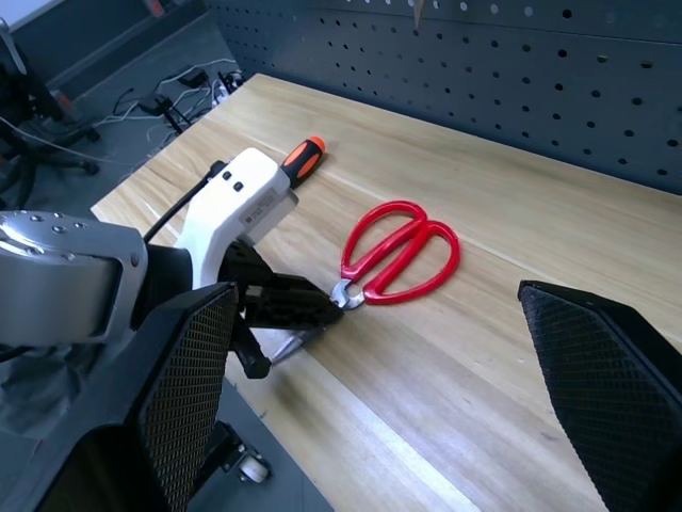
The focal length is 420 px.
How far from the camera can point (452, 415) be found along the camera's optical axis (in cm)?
25.3

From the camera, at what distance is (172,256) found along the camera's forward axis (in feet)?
0.76

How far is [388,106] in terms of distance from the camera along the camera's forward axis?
46.8cm

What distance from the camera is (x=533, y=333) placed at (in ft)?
0.33

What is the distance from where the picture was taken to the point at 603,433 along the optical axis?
0.235 feet

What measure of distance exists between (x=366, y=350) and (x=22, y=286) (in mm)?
206

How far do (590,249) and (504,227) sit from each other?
0.200ft

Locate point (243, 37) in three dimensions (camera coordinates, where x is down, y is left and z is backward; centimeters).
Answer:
(-31.5, 13.7, -60.7)

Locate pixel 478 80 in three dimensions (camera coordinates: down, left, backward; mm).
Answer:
(-146, -120, -352)

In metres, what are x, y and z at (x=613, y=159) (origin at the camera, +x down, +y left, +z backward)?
(-0.071, -0.211, -0.315)

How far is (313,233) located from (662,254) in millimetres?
264

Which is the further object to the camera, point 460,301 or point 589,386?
point 460,301

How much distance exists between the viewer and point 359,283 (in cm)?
33.5

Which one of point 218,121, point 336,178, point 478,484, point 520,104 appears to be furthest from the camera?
point 218,121

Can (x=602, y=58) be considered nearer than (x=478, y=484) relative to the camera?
No

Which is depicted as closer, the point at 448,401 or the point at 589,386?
the point at 589,386

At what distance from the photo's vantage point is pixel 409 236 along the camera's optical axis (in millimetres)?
344

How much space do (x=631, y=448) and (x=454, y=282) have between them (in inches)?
9.74

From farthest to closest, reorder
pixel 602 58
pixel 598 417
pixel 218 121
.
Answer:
pixel 218 121 > pixel 602 58 > pixel 598 417

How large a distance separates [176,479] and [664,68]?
0.32 meters

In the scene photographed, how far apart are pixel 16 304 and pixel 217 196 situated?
0.10m

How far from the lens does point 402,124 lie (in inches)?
17.53

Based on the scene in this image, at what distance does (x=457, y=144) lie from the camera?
0.40 metres
